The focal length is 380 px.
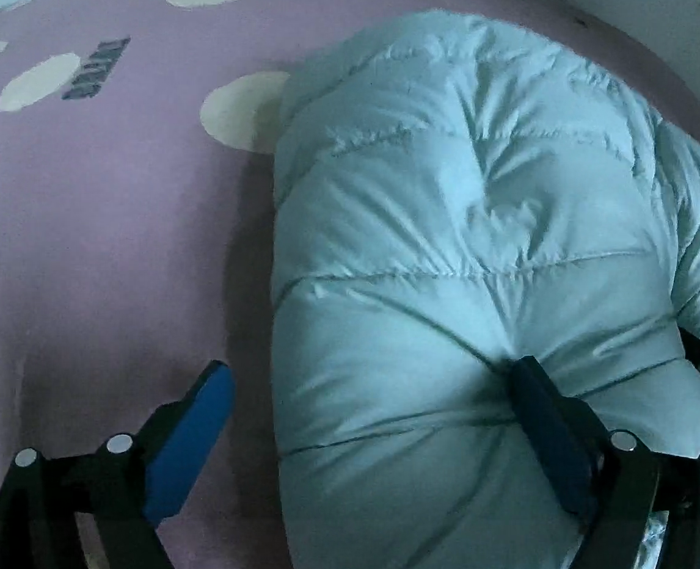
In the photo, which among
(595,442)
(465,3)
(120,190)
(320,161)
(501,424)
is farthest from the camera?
(465,3)

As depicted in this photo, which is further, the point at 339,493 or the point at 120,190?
the point at 120,190

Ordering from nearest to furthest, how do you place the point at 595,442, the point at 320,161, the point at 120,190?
the point at 595,442 < the point at 320,161 < the point at 120,190

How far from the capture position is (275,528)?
113 mm

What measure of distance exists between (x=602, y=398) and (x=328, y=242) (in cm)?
9.8

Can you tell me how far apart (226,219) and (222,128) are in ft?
0.230

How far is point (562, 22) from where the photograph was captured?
44.2 centimetres

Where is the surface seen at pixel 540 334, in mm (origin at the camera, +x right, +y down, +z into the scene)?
(58, 16, 105)

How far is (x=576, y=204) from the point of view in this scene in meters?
0.113

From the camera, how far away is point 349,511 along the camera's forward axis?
0.265 ft

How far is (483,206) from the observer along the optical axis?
11.5 cm

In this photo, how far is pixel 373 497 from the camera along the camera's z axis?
3.19 inches

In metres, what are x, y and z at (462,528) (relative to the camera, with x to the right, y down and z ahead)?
(0.025, 0.058, 0.073)

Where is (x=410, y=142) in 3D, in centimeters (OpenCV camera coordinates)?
(2.0, -4.7, 11.7)

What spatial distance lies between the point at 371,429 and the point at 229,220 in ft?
0.405

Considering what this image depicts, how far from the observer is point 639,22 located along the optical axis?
53.0cm

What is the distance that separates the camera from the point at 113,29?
25.5 centimetres

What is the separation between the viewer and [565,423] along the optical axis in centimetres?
7.3

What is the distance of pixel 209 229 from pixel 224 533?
0.132 m

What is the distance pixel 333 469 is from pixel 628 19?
1034mm

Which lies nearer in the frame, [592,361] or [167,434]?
[167,434]

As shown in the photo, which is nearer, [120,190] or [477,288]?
[477,288]

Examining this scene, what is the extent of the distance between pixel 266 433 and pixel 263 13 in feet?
1.146
